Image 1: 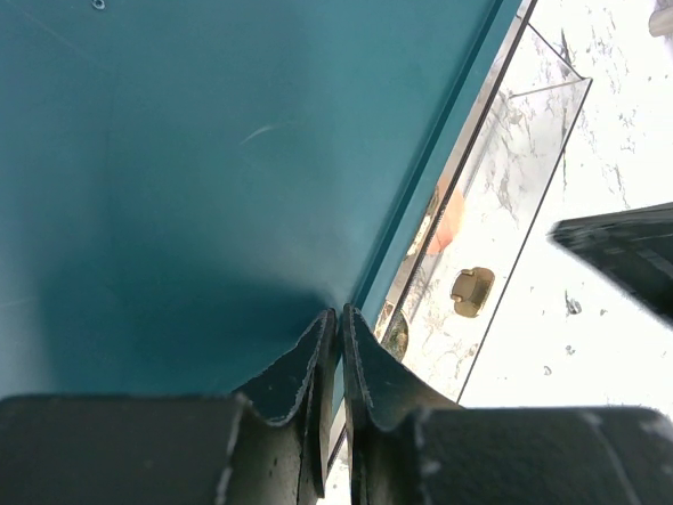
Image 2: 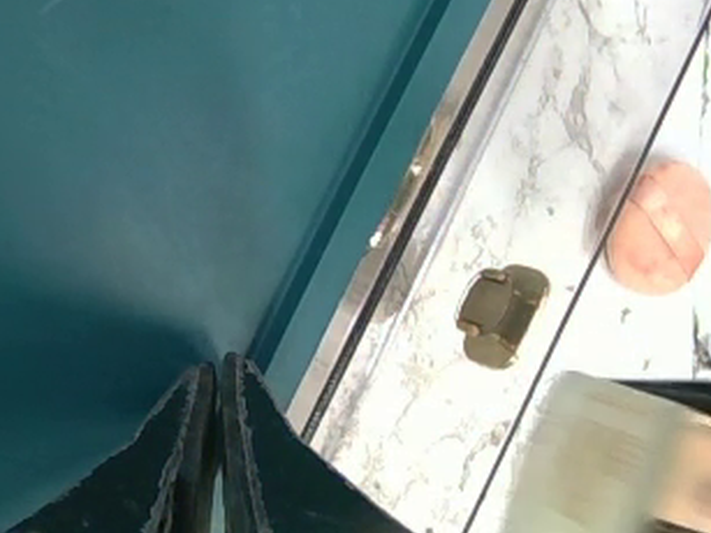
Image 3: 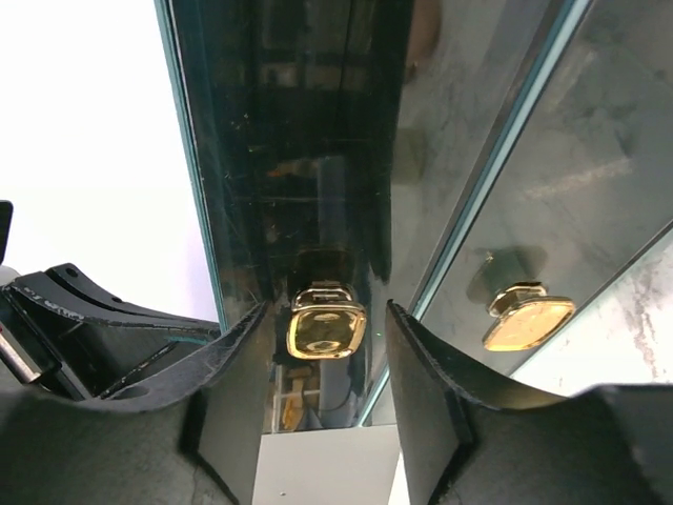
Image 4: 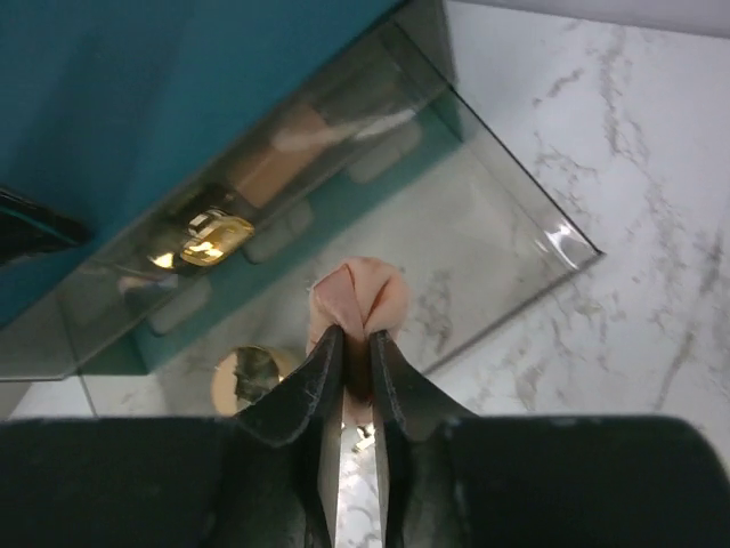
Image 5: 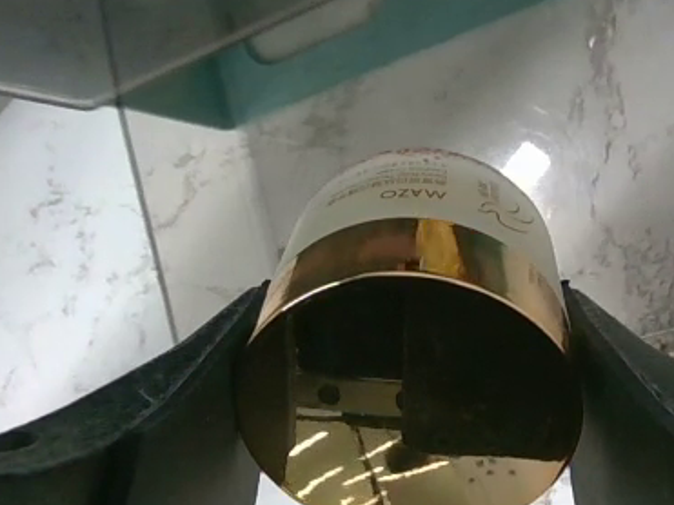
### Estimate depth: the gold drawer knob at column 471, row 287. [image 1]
31.8 cm from the camera.

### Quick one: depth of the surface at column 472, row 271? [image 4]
I'd estimate 32.2 cm.

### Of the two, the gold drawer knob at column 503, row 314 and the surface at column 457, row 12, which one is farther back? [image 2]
My answer is the gold drawer knob at column 503, row 314.

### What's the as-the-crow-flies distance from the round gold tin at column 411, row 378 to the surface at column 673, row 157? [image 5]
Straight line: 17.8 cm.

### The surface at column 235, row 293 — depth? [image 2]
Close to 14.8 cm.

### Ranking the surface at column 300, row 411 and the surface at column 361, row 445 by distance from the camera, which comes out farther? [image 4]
The surface at column 361, row 445 is the more distant one.

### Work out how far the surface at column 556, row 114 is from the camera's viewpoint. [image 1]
39.4 cm from the camera.

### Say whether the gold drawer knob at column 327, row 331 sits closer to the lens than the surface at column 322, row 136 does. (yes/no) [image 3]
No.

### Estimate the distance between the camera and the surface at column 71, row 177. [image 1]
It's 11.3 cm away.

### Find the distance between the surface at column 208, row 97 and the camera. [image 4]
I'd say 22.4 cm.

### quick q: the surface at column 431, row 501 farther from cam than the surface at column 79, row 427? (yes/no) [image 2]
Yes.

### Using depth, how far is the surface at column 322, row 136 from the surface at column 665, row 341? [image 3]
roughly 14.7 cm

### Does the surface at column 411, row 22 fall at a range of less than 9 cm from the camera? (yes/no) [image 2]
No.

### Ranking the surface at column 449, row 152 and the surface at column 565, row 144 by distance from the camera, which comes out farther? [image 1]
The surface at column 565, row 144.

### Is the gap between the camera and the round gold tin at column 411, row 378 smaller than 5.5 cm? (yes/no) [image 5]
No.

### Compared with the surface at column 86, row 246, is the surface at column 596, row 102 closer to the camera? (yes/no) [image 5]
Yes.

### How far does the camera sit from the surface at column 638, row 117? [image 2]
Roughly 40.8 cm from the viewpoint.

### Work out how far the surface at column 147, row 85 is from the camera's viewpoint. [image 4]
Maybe 24.0 cm.

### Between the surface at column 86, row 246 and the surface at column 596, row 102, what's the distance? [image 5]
25.7 cm or so.

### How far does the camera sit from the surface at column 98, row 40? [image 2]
It's about 12.8 cm away.

